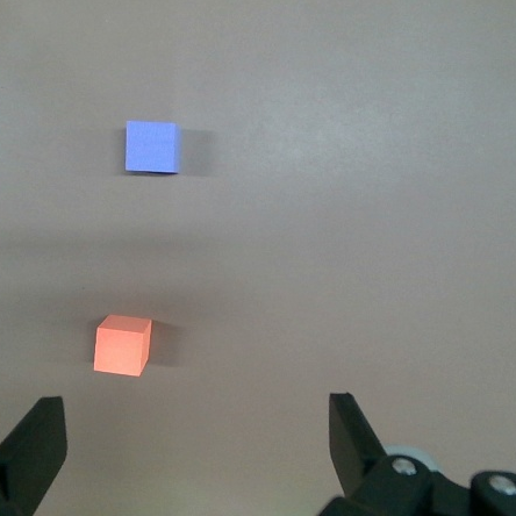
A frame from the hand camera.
[request] With a gradient filter shading the lower part of the frame, which of the orange block seen at <122, 338> or the blue block seen at <152, 143> receives heavier shading?
[reply] The orange block.
[request] Which side of the blue block seen at <152, 143> do I nudge, left or right, so it ends up farther from the middle of the image?
[reply] Right.
[request] Would the orange block seen at <122, 338> be in the half of this photo touching the neighbouring image if the neighbour went on the left?
[reply] Yes.
